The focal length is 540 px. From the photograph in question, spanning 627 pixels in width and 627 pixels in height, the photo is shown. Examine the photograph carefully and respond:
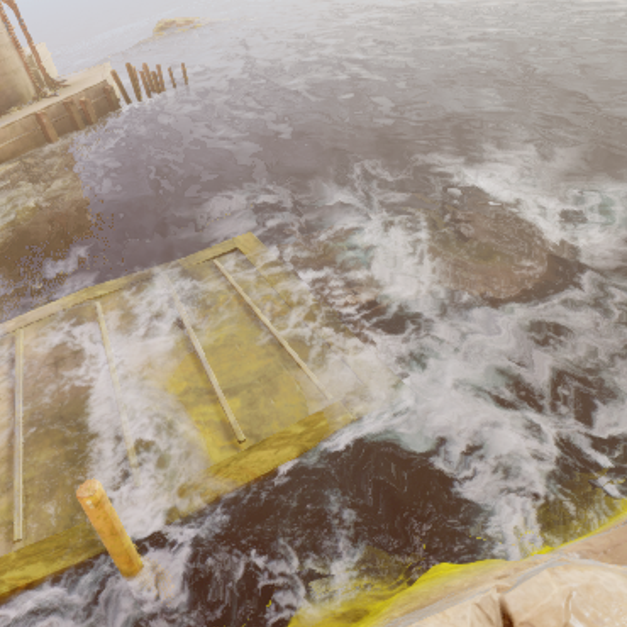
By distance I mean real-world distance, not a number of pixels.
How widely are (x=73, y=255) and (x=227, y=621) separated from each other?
12.7 meters

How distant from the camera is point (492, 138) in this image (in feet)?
57.0

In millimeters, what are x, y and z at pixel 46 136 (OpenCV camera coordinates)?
(-12727, -8446, 24755)

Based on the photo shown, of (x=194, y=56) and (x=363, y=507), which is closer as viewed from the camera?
(x=363, y=507)

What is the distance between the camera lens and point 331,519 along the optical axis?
7.87 m

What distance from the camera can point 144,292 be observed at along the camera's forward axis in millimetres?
12197

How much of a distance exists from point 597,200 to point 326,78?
18282 millimetres

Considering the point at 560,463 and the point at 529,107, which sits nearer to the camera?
the point at 560,463

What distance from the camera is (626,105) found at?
17.3 m

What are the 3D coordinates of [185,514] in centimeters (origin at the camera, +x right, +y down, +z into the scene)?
(-174, 268, 733)

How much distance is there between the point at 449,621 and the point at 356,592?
2.00m

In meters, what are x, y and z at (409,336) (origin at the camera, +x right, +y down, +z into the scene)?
(1.75, 0.40, 10.26)

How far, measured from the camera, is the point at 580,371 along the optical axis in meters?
9.17

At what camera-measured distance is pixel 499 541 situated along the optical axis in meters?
6.81

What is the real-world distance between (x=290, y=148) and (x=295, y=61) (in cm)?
1499

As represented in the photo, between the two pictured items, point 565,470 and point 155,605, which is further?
point 565,470

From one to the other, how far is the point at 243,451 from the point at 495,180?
1089cm

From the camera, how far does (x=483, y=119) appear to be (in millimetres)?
18788

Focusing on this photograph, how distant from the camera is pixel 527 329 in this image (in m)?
10.1

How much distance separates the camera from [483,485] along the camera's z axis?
310 inches

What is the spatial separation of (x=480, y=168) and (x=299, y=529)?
1191cm

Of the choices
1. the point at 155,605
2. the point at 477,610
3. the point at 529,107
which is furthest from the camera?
the point at 529,107

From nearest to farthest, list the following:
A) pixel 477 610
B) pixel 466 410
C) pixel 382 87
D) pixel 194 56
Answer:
1. pixel 477 610
2. pixel 466 410
3. pixel 382 87
4. pixel 194 56
